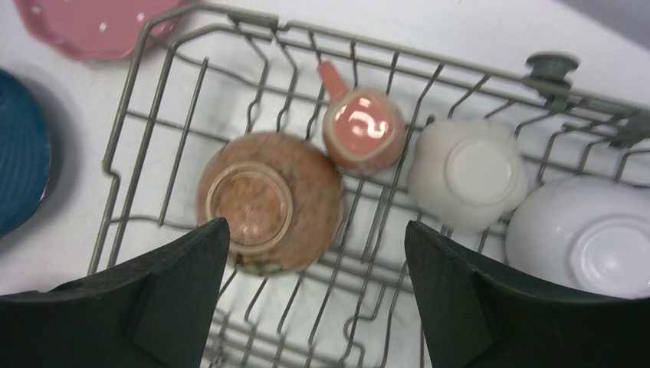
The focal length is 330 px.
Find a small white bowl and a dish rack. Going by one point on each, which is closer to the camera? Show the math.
Small white bowl: pixel (467, 172), depth ≈ 24.3 cm
Dish rack: pixel (553, 65), depth ≈ 20.5 cm
Compare the depths: 20.5 < 24.3
Closer: dish rack
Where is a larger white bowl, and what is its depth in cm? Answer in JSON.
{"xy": [582, 238], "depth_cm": 21.9}
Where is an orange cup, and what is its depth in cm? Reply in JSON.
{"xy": [362, 130], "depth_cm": 20.7}
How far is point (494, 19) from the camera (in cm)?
28.8
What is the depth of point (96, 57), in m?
0.314
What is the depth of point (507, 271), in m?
0.086
